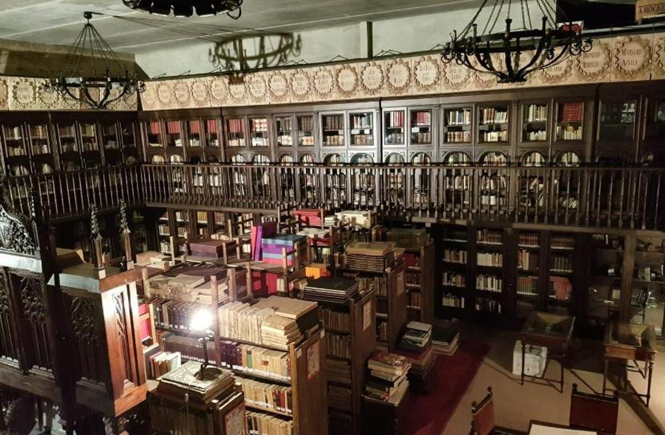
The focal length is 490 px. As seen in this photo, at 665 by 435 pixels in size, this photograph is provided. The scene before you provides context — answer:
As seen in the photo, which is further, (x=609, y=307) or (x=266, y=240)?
(x=609, y=307)

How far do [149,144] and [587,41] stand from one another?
9492mm

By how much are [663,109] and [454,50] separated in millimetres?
4575

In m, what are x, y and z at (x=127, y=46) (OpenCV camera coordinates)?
(-4.64, -3.87, 11.16)

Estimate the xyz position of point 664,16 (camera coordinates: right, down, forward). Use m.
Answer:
(4.39, -2.66, 6.52)

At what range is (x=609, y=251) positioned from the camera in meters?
7.38

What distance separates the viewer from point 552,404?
18.5 feet

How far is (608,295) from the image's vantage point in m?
7.32

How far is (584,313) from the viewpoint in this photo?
7383 millimetres

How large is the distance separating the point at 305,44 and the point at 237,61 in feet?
5.71

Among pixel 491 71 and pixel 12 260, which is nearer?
pixel 12 260

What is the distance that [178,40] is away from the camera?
10.7 meters

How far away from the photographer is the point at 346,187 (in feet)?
28.8

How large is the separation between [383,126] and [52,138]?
21.4 feet

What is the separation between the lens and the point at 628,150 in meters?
7.25

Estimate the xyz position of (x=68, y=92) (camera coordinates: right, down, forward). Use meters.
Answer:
(-3.73, -1.76, 6.96)

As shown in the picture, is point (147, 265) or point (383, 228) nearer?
point (147, 265)

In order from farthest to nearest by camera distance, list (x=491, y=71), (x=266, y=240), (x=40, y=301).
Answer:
(x=266, y=240), (x=491, y=71), (x=40, y=301)

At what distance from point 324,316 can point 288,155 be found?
18.4ft

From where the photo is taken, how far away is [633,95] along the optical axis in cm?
707

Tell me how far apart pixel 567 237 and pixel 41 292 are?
268 inches

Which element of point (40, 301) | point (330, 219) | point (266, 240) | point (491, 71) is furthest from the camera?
point (330, 219)

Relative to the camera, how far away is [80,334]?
311cm
